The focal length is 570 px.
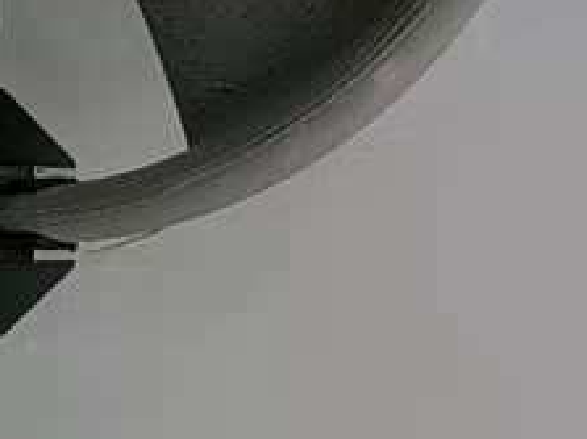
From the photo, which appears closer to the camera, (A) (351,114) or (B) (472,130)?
(A) (351,114)

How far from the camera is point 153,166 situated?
0.420 feet

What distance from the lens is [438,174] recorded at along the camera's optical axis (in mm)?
263

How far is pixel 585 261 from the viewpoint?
0.845 ft

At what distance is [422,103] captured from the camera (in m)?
0.261

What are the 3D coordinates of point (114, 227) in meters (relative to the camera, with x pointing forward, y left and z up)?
(0.133, 0.041, -0.002)

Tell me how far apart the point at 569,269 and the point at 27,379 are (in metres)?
0.270

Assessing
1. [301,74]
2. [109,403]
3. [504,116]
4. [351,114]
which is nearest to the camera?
[351,114]

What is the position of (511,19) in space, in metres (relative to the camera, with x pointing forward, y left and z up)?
(0.254, -0.099, 0.091)

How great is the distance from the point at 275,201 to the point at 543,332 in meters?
0.139

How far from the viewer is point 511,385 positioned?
0.869ft

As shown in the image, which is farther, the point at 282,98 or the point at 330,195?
the point at 330,195

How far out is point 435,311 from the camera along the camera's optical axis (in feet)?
0.875

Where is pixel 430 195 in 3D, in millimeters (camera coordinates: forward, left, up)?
(264, -64, 11)

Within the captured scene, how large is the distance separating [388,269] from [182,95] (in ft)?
0.495

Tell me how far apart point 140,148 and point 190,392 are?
123 mm

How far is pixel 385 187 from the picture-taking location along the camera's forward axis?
266 millimetres

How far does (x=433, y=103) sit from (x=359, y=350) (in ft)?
0.398

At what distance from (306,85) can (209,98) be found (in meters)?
0.035

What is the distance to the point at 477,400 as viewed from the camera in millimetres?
267

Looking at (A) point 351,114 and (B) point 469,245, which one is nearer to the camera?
(A) point 351,114

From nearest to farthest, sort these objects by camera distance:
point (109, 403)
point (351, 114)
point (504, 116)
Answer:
point (351, 114)
point (504, 116)
point (109, 403)

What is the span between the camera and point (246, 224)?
27.4cm
